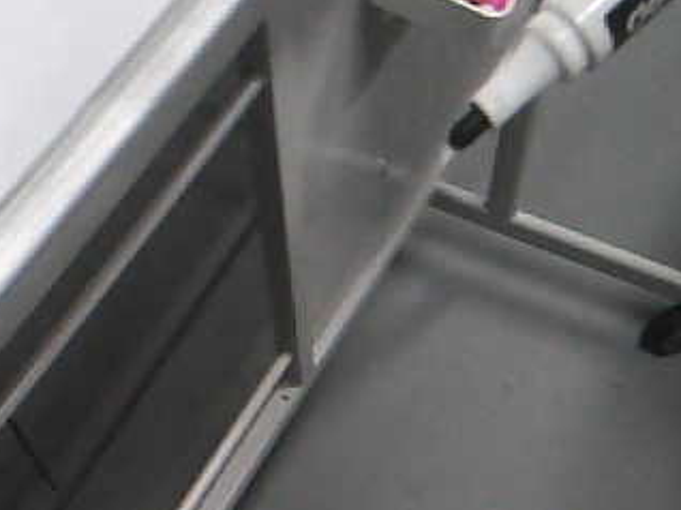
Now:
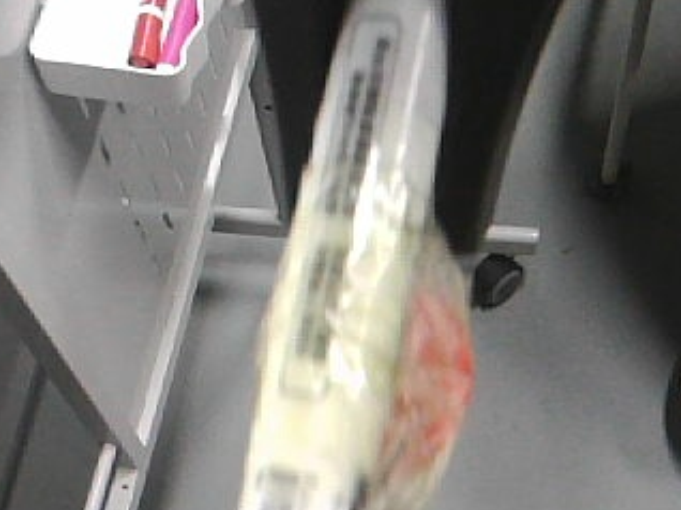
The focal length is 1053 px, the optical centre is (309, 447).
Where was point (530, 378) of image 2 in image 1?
[676, 433]
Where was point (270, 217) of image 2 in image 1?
[480, 204]
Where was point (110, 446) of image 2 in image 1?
[287, 355]
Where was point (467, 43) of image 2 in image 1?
moved
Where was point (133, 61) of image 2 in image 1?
out of view
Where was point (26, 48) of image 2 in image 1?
out of view
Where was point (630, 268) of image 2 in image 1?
out of view
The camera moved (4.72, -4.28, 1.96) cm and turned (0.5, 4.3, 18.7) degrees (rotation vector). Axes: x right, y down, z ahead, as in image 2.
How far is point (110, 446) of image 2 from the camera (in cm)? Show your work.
Same point in image 1: (287, 355)
Lens distortion: small
Without the rotation = (287, 355) rotated by (-0.5, -4.3, -18.7) degrees = (182, 388)
Disparity in x = 182 - 110 = 72 px
Pixels from centre = 182 - 309 = -127 px
Depth = (focal length * move right - pixels from centre * move ahead) / disparity = (1053 * 4.72 - (-127) * 1.96) / 72 = (4970.16 - (-248.92)) / 72 = 5219.08 / 72 = 72.5 cm
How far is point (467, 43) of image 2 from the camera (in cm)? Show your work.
Same point in image 1: it moved, so can't triangulate
Estimated depth ≈ 12.0 cm
